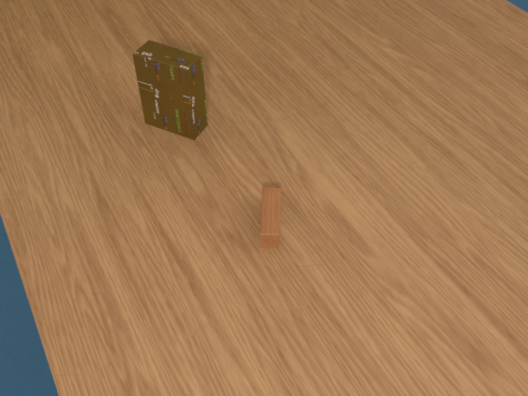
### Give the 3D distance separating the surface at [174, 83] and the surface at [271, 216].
19 centimeters

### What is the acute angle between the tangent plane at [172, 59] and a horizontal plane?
0°

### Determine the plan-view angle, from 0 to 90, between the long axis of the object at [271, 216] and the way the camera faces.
2°

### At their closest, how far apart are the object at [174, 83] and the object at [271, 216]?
12 centimeters

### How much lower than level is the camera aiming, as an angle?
46°

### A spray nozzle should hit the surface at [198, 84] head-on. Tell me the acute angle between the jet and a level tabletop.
0°

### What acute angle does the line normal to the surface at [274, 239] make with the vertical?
90°

